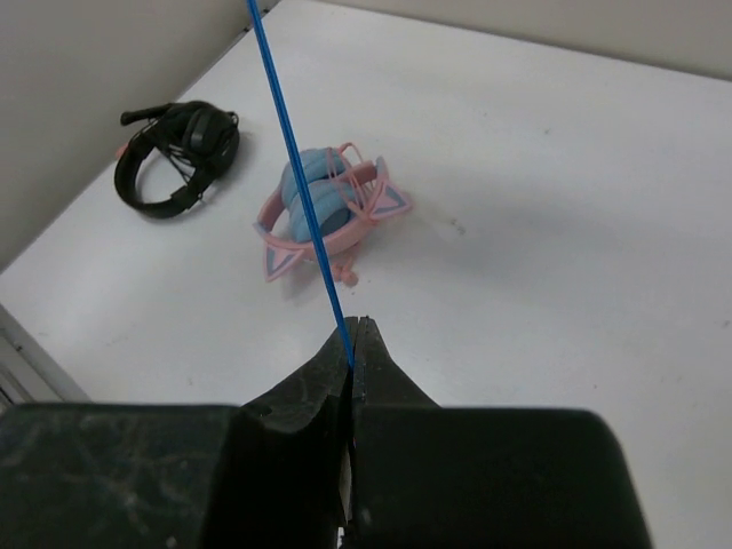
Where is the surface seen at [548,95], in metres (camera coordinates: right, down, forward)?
(0.218, -0.222, 0.563)

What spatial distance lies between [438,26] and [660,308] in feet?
1.691

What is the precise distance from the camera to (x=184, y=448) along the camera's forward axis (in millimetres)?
32

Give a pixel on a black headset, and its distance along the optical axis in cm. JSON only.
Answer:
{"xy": [177, 154], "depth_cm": 59.5}

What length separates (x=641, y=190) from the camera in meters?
0.470

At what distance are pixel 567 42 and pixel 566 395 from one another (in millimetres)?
467

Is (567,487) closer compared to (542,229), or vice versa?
(567,487)

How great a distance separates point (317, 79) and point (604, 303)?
20.41 inches

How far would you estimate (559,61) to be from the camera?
0.587m

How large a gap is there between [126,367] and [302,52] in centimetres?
54.4

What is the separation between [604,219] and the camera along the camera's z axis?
0.464 meters

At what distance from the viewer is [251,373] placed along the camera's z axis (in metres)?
0.473

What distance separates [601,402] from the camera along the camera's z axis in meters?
0.383

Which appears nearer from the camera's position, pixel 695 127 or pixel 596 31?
pixel 695 127

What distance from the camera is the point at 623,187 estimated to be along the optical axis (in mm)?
477

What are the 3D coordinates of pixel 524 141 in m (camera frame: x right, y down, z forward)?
(0.178, -0.156, 0.538)

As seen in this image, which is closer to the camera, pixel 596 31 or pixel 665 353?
pixel 665 353

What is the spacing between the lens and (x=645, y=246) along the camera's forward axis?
0.440 m
